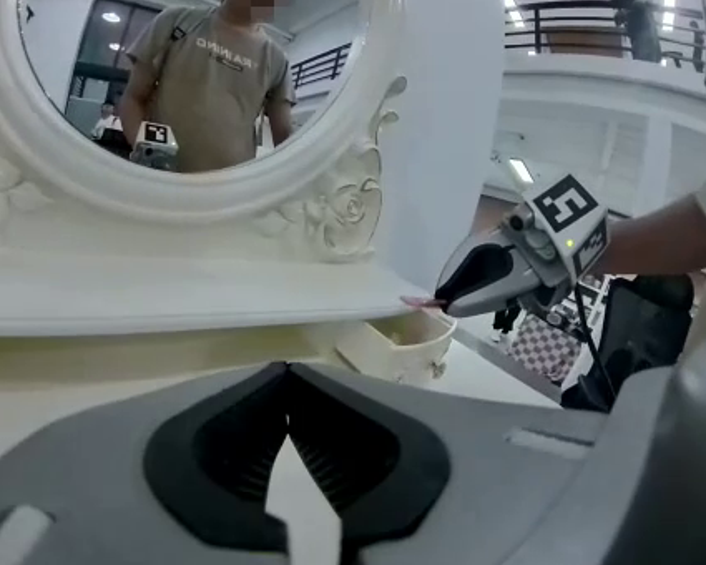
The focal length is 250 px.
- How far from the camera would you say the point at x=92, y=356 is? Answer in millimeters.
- roughly 163 mm
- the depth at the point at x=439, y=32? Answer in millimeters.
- roughly 376 mm
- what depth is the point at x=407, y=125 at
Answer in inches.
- roughly 16.1 in
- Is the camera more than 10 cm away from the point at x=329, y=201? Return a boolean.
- true
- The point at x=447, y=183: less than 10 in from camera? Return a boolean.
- false
